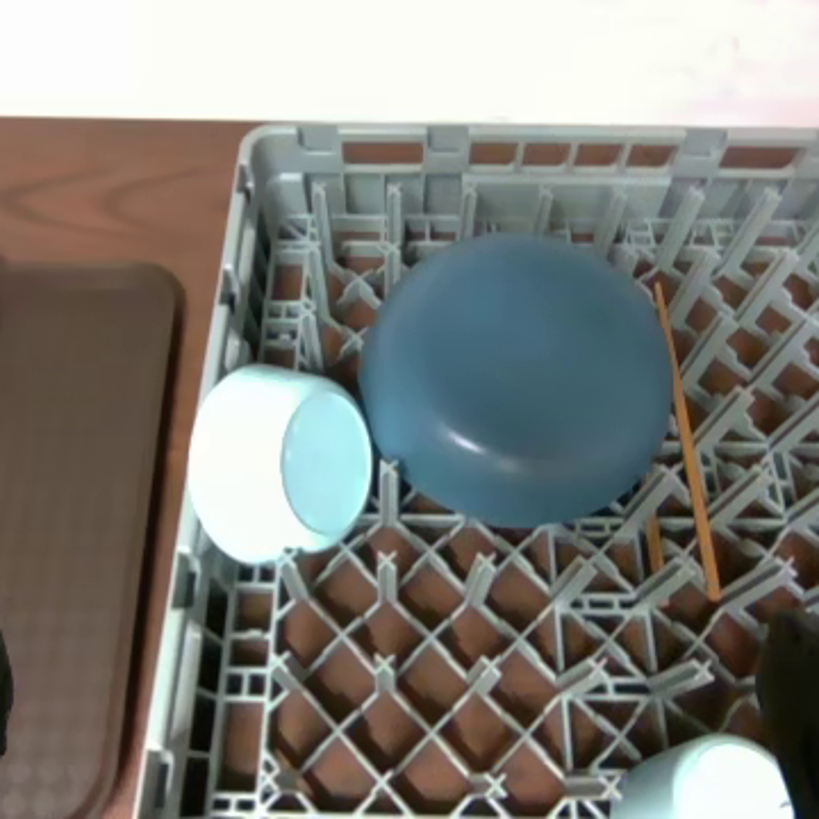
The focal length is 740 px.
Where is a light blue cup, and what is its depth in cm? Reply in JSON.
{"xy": [278, 462], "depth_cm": 39.4}
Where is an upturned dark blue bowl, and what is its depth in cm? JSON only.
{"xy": [517, 374], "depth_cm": 43.0}
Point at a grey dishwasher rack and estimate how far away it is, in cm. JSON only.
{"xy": [576, 149], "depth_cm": 55.1}
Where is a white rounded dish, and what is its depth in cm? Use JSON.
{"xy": [699, 781], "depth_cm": 31.8}
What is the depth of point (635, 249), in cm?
58.4
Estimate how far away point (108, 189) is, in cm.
64.5
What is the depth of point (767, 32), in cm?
58.3
